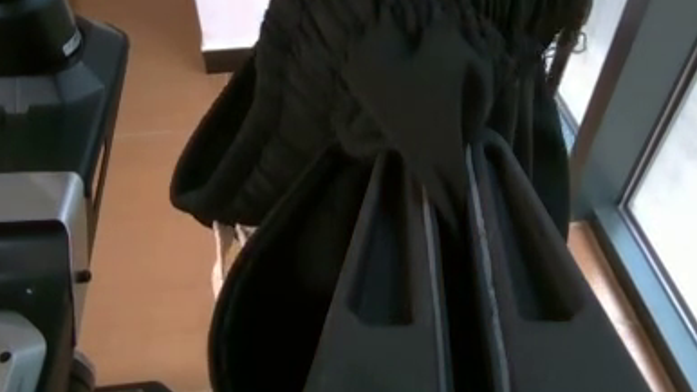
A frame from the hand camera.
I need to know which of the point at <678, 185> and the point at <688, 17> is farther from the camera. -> the point at <678, 185>
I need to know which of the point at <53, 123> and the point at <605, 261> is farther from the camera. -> the point at <605, 261>
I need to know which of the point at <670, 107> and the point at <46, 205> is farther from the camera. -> the point at <670, 107>
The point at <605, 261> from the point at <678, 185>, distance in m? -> 0.27 m
